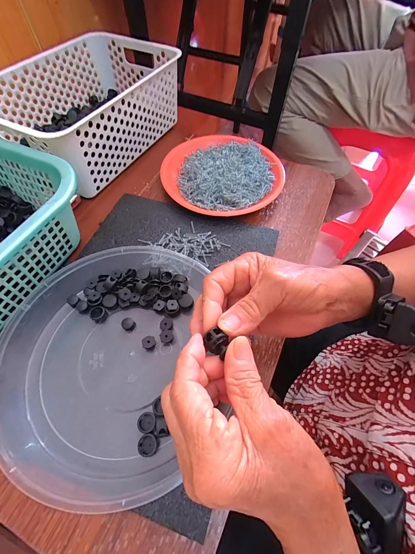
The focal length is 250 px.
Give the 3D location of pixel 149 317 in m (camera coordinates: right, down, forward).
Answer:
(-0.068, 0.048, 0.293)

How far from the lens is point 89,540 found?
0.20 meters

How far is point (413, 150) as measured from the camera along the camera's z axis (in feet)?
2.16

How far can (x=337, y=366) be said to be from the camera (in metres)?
0.32

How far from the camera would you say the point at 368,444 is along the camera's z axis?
0.22 metres

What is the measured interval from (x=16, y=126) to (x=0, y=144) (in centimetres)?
3.0

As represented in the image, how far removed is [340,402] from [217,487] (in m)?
0.21

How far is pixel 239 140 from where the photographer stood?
1.435ft

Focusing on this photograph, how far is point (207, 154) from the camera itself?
1.398ft

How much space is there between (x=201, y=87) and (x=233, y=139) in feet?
3.93

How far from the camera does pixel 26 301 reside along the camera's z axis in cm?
29.1

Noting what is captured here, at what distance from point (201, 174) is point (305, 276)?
0.857 ft

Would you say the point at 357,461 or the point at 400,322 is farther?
the point at 357,461

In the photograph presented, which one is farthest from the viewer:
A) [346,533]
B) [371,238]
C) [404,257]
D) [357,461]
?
[371,238]

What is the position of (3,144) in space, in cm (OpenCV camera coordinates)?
(-24.7, -16.0, 30.2)

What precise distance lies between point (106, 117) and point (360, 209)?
0.82 m

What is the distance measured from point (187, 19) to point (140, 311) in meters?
0.65

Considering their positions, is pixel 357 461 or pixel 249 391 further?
pixel 357 461

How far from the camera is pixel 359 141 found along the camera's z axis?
671 millimetres

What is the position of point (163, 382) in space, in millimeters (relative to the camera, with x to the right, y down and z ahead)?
(-45, 108, 256)

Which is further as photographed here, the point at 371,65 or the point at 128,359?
the point at 371,65

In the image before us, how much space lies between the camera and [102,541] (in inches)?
7.95

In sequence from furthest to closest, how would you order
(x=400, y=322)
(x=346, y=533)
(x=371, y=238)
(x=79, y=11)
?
1. (x=371, y=238)
2. (x=79, y=11)
3. (x=400, y=322)
4. (x=346, y=533)
